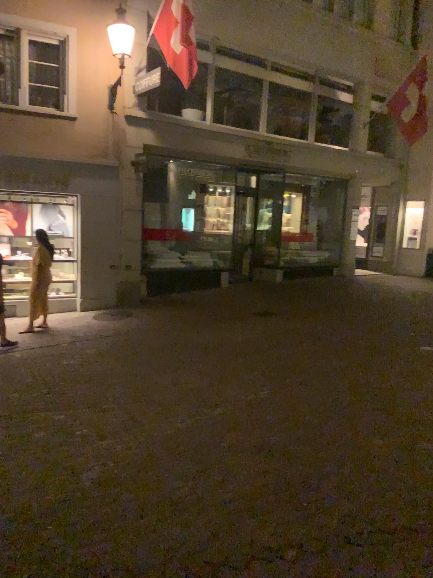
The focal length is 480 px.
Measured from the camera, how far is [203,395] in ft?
15.0

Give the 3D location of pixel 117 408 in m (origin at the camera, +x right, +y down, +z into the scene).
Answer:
(-0.88, 1.12, 4.28)

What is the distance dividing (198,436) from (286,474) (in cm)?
85

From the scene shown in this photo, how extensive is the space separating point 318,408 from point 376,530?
65.6 inches

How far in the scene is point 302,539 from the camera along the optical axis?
2406 millimetres

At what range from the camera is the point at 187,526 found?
256 cm

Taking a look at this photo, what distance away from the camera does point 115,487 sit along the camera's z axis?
9.75ft

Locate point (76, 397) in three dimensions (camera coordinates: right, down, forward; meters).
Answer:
(-1.33, 1.10, 4.61)

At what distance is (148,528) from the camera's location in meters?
2.56

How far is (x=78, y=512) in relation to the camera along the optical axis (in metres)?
2.73

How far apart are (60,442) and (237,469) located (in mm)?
1414

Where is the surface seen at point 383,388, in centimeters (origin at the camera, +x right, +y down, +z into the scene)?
(157, 99, 450)

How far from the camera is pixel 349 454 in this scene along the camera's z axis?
10.7ft

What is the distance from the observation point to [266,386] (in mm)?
4750

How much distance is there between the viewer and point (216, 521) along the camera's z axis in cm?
259
